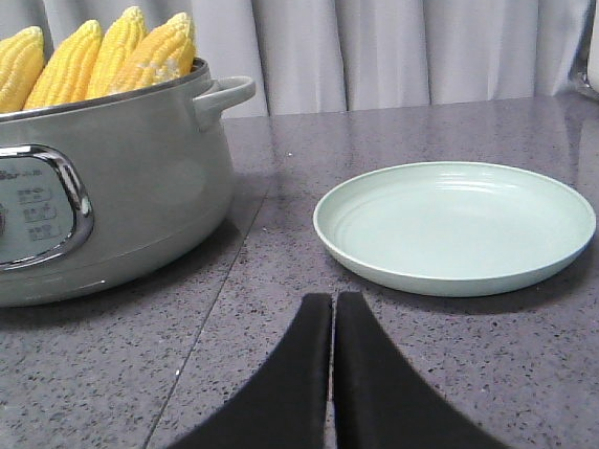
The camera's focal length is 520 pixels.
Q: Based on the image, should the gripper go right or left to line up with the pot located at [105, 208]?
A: Left
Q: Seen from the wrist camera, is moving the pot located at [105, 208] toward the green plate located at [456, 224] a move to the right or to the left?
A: Right
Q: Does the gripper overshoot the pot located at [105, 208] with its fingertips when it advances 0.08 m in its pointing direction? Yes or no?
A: No
